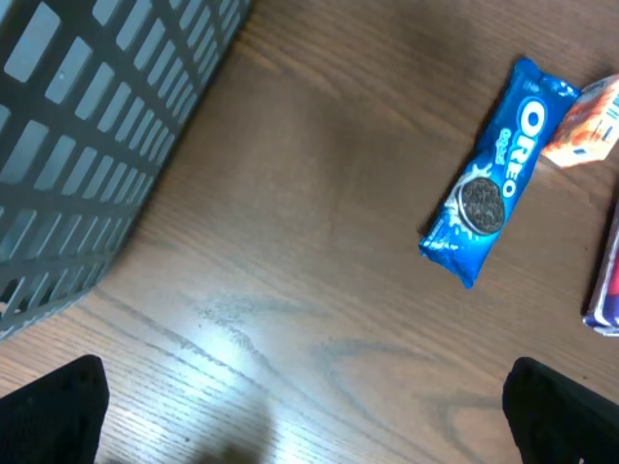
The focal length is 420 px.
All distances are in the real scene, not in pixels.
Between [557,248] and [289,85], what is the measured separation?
280mm

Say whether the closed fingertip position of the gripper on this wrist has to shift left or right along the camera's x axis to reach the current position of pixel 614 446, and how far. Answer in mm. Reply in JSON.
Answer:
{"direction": "right", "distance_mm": 48}

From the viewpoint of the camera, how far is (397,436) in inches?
14.35

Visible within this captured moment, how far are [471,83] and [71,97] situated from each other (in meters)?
0.33

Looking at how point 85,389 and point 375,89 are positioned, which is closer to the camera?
point 85,389

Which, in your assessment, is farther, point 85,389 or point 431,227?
point 431,227

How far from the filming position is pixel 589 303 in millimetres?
372

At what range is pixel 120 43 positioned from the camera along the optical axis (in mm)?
183

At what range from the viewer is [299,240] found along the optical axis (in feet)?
1.21

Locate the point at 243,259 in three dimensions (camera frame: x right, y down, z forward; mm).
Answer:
(-58, 24, 367)

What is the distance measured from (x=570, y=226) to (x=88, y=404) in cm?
40.1

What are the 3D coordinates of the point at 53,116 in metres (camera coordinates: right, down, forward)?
(-0.100, -0.045, 0.161)

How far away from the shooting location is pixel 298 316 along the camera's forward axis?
36.7cm

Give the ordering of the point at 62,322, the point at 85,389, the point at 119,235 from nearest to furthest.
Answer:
the point at 85,389, the point at 119,235, the point at 62,322

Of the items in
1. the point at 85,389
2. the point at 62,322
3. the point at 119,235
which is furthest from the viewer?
the point at 62,322

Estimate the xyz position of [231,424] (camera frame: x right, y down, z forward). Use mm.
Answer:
(-68, 168, 362)

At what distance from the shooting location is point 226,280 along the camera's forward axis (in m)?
0.37

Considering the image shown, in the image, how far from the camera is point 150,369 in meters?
0.36

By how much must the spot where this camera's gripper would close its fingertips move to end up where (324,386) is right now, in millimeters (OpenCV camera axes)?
(15, 101, 270)

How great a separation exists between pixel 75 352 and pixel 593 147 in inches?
18.12

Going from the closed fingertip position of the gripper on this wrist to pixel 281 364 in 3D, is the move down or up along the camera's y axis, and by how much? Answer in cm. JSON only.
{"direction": "down", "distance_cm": 8.1}

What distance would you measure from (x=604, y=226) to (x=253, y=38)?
358mm

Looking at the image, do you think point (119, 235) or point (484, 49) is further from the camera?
point (484, 49)

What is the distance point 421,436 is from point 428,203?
0.20m

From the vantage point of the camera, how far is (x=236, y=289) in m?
0.37

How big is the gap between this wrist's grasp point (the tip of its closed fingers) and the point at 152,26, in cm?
18.8

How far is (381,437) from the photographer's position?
0.36m
